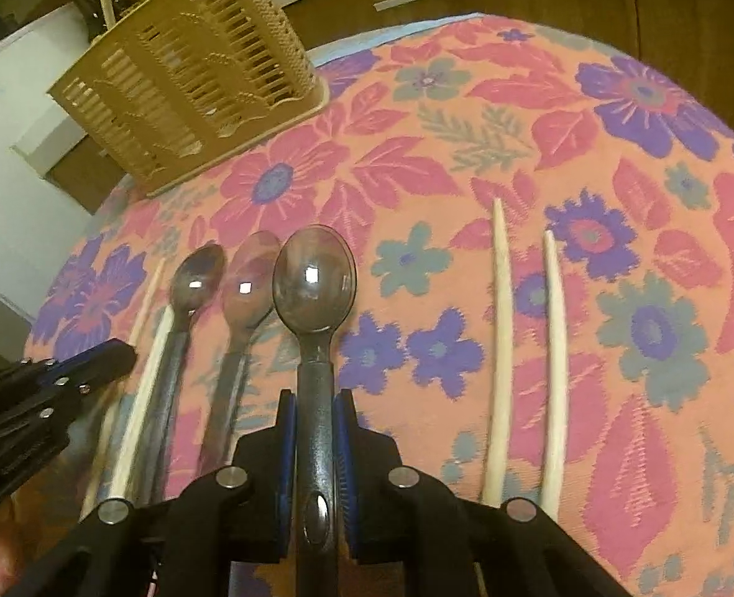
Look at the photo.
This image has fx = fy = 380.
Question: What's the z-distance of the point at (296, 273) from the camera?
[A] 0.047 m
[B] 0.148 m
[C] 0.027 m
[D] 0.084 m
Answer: B

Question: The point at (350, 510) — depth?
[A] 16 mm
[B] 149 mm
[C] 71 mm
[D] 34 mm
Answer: C

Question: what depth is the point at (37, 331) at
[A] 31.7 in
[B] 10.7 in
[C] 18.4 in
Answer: B

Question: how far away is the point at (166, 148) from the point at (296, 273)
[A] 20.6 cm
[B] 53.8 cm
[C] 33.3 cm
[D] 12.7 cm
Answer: A

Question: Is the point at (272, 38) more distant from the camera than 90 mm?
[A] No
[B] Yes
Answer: B

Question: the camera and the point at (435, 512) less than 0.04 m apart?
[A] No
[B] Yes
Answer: A

